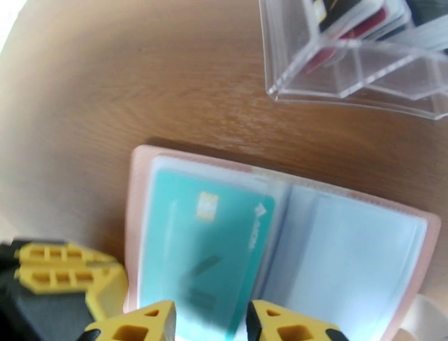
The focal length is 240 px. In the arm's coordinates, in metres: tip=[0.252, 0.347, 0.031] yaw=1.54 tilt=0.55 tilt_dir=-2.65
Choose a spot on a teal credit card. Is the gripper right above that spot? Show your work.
Teal credit card: pixel (207, 247)
Where the gripper would land: (231, 292)
Gap right in the picture ≈ -0.012 m
Gap up in the picture ≈ 0.022 m
Picture right, in the arm's axes = (cos(yaw), sin(yaw)) = (cos(1.54), sin(1.54)) = (0.031, 1.000)
Picture up, in the arm's axes = (-sin(yaw), cos(yaw)) = (-1.000, 0.031)
Move = gap right × picture right + gap up × picture up = -0.012 × (0.031, 1.000) + 0.022 × (-1.000, 0.031) = (-0.022, -0.011) m
New position = tip + move = (0.252, 0.347) + (-0.022, -0.011) = (0.230, 0.336) m
Length of the move = √((-0.022)² + (-0.011)²) = 0.025 m
Lined up (within 0.02 m)? 0.025 ≥ 0.02, so no
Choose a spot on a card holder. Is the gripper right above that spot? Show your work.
Card holder: pixel (134, 185)
Where the gripper would land: (231, 292)
Gap right in the picture ≈ -0.055 m
Gap up in the picture ≈ 0.049 m
Picture right, in the arm's axes = (cos(yaw), sin(yaw)) = (cos(1.54), sin(1.54)) = (0.031, 1.000)
Picture up, in the arm's axes = (-sin(yaw), cos(yaw)) = (-1.000, 0.031)
Move = gap right × picture right + gap up × picture up = -0.055 × (0.031, 1.000) + 0.049 × (-1.000, 0.031) = (-0.051, -0.053) m
New position = tip + move = (0.252, 0.347) + (-0.051, -0.053) = (0.201, 0.294) m
Length of the move = √((-0.051)² + (-0.053)²) = 0.074 m
Lined up (within 0.02 m)? 0.074 ≥ 0.02, so no
